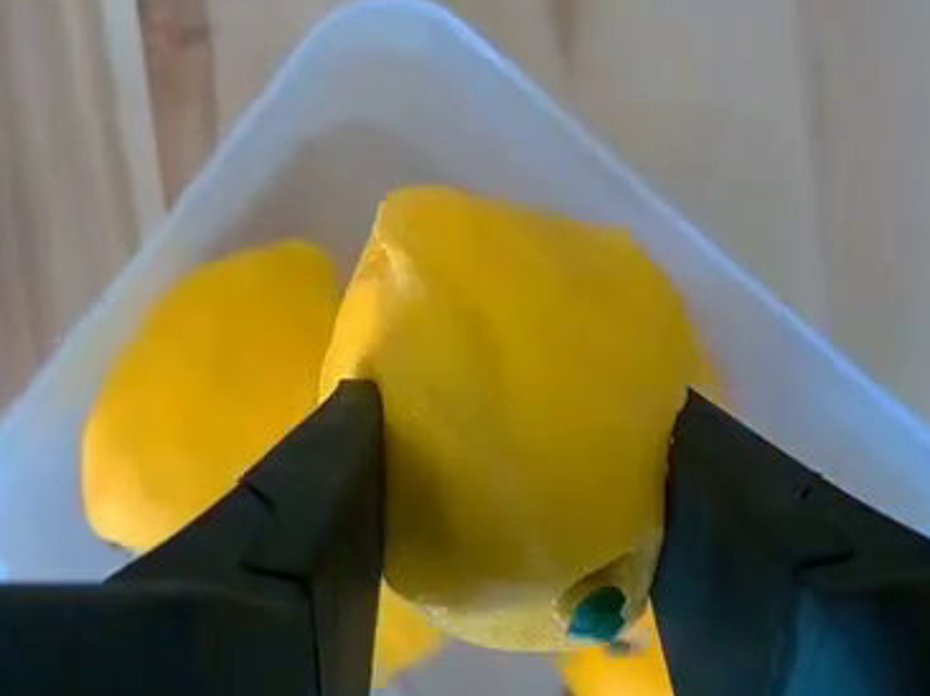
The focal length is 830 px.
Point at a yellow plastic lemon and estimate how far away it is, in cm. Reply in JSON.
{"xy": [514, 326], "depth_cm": 9.3}
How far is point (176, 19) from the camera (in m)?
0.191
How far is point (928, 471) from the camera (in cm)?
24.4
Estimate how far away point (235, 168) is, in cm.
19.5
